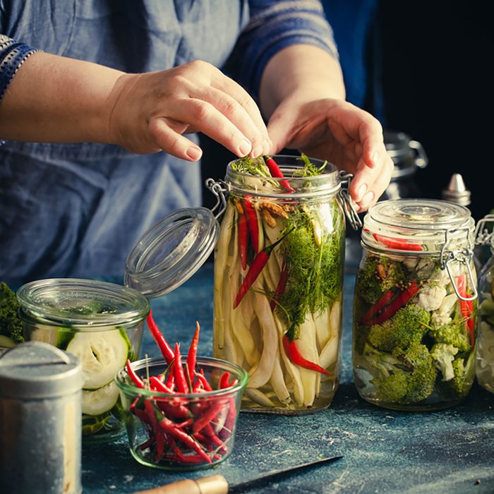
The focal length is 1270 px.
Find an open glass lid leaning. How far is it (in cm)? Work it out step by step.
Pixel: (173, 248)
Opposite edges: (134, 288), (223, 199)
Size in the image = √((223 − 134)² + (288 − 199)²) = 126 px
Physical size ≈ 9.8 cm
Depth = focal length × physical size ÷ size in the image = 1270 × 9.8 ÷ 126 = 98.8 cm
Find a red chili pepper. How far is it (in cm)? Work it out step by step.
Pixel: (255, 269)
Opposite edges: (233, 308), (292, 229)
Size in the image = √((292 − 233)² + (308 − 229)²) = 99 px
Physical size ≈ 7.5 cm
Depth = focal length × physical size ÷ size in the image = 1270 × 7.5 ÷ 99 = 96.2 cm
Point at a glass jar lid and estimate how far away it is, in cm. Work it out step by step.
Pixel: (81, 302)
Opposite edges: (17, 298), (147, 308)
Size in the image = √((147 − 17)² + (308 − 298)²) = 130 px
Physical size ≈ 9.7 cm
Depth = focal length × physical size ÷ size in the image = 1270 × 9.7 ÷ 130 = 94.8 cm
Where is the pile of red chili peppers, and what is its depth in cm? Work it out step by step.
Pixel: (183, 413)
Opposite edges: (150, 312), (201, 463)
Size in the image = √((201 − 150)² + (463 − 312)²) = 159 px
Physical size ≈ 11.1 cm
Depth = focal length × physical size ÷ size in the image = 1270 × 11.1 ÷ 159 = 88.7 cm
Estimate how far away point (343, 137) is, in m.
1.109
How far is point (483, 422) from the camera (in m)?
0.991
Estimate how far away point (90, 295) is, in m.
0.967
